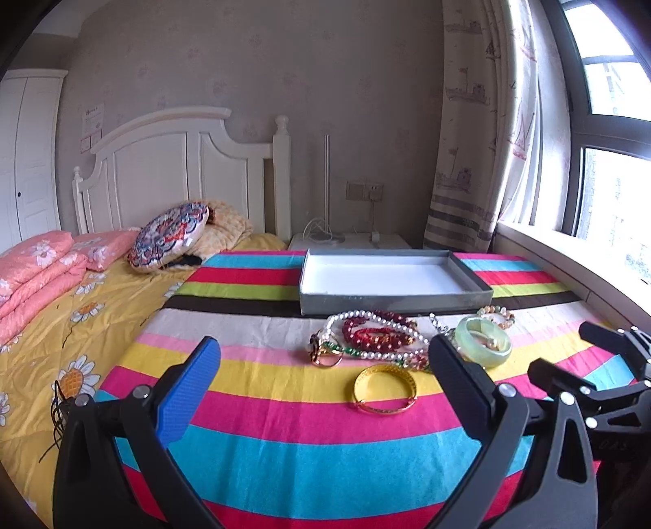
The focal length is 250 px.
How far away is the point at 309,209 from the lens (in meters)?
1.160

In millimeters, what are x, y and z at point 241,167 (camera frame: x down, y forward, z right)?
(-467, 1047, -382)

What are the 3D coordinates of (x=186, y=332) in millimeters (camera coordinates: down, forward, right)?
(83, 283, -179)

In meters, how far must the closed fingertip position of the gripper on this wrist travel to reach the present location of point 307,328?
0.181

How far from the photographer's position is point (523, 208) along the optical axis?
656 millimetres

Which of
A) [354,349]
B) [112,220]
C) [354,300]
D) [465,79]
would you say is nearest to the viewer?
[354,349]

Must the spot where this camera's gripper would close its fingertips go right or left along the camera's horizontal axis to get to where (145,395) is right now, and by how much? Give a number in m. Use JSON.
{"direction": "left", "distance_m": 0.060}

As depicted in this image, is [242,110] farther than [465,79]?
Yes

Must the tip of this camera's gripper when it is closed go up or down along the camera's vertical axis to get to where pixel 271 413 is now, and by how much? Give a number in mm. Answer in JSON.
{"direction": "down", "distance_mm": 91}

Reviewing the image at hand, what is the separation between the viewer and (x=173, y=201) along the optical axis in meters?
1.094

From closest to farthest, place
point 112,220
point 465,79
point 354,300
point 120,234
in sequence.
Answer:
point 354,300 → point 465,79 → point 120,234 → point 112,220

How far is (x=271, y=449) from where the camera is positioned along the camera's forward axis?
0.510 ft

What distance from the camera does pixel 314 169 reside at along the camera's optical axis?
108.8 centimetres

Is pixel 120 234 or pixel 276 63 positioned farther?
pixel 120 234

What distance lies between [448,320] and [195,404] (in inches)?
12.69

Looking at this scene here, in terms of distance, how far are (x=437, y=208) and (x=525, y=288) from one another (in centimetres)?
58.0

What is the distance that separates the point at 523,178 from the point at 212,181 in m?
1.285

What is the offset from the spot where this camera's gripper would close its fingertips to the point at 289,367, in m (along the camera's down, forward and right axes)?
(0.067, 0.113, -0.037)

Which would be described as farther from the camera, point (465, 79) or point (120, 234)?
point (120, 234)

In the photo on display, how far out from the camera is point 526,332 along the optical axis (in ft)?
0.885

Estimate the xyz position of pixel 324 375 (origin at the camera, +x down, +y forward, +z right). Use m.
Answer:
(0.106, 0.234, 0.000)

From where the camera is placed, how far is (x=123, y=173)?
39.84 inches

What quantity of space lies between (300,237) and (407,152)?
2.122 ft

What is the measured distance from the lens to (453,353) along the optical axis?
0.088 m

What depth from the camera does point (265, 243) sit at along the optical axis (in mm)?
1025

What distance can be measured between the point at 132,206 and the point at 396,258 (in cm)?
141.7

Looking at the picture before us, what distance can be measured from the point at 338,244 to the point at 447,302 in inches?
29.16
